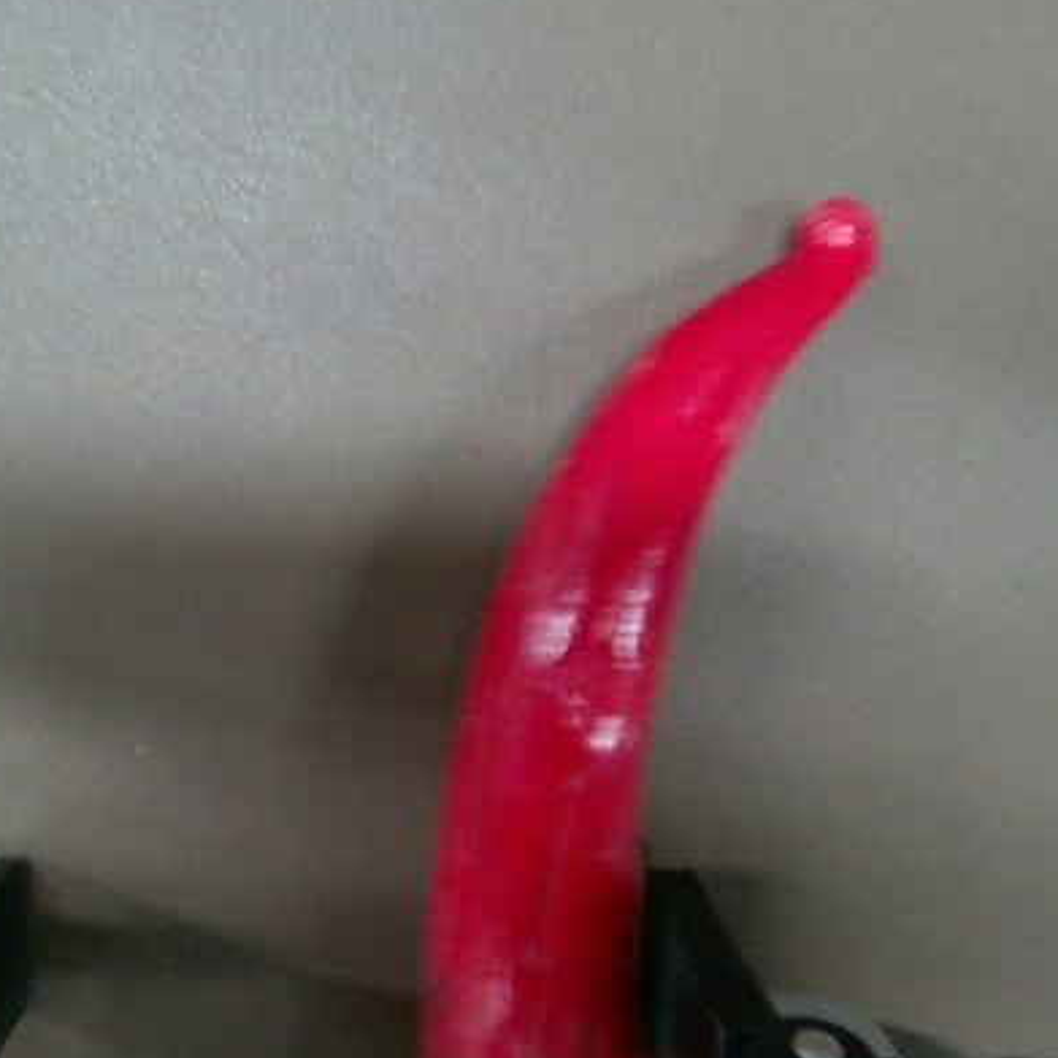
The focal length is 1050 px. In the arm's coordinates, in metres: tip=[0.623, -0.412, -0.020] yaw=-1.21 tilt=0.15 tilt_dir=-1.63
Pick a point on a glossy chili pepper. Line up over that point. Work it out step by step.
Glossy chili pepper: at (531, 1037)
Where the gripper would land: (337, 889)
Error right in the image ~ 0.020 m
Error up in the image ~ 0.000 m
Image right, in the arm's axes = (cos(yaw), sin(yaw)) = (cos(-1.21), sin(-1.21)) = (0.353, -0.936)
Image up, in the arm's axes = (-sin(yaw), cos(yaw)) = (0.936, 0.353)
Move = error right * image right + error up * image up = 0.020 * (0.353, -0.936) + 0.000 * (0.936, 0.353) = (0.007, -0.019) m
Goal = tip + move = (0.623, -0.412) + (0.007, -0.019) = (0.630, -0.431) m
Length of the move = sqrt(0.007**2 + (-0.019)**2) = 0.02025 m
Lined up before moving (within 0.02 m)? 0.02025 >= 0.02, so no
